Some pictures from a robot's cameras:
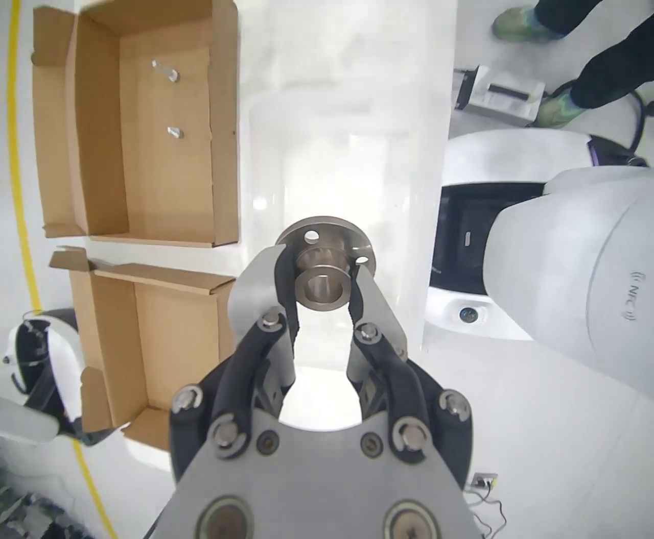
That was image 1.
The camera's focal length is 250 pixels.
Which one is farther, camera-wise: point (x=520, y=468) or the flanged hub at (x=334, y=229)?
point (x=520, y=468)
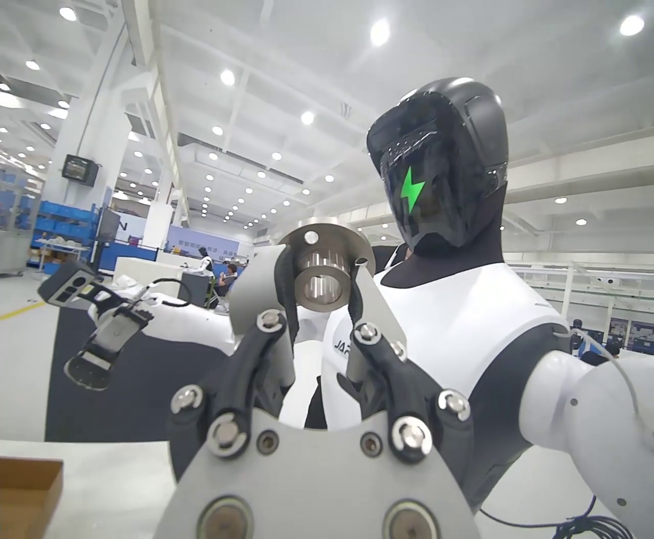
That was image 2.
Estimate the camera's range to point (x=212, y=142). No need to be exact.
657 cm
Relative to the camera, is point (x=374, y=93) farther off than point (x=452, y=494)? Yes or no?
yes
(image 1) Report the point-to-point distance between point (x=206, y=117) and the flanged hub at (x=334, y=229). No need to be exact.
34 cm
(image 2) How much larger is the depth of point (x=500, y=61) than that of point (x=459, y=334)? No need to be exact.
282 cm
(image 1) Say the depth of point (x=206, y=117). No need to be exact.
34 cm
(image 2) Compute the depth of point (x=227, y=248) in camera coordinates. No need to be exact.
766 cm
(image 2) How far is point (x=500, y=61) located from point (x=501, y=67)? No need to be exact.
9 cm
